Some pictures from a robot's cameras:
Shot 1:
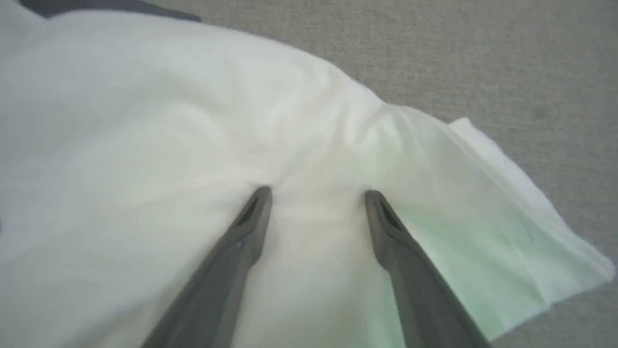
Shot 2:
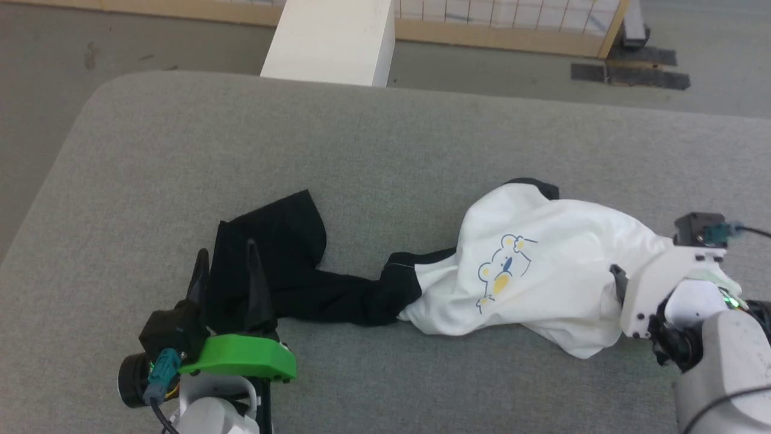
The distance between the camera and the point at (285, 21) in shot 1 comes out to 135 mm.
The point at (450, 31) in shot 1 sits 129 mm from the camera.
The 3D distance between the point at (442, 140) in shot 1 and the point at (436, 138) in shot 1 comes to 3 mm.
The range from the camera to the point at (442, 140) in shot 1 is 105 mm.
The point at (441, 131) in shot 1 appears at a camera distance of 105 mm.
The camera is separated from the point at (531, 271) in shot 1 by 93 mm.
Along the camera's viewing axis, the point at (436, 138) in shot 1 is 105 mm out.
